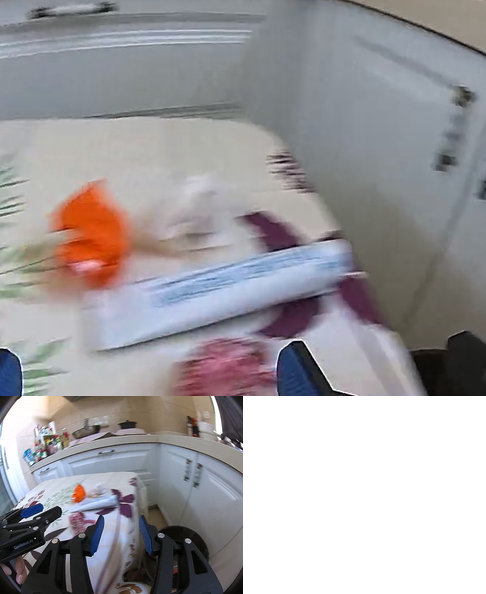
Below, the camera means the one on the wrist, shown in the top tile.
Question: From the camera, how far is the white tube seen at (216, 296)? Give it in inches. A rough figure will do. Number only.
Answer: 8

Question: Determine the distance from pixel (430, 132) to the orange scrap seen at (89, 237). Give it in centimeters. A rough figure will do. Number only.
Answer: 53

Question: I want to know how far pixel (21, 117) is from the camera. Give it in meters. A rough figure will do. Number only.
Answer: 0.62

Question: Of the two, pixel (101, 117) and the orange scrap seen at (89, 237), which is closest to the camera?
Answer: orange scrap seen at (89, 237)

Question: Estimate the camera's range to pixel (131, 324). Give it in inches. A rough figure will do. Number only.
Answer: 8

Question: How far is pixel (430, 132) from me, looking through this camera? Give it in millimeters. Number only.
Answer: 606

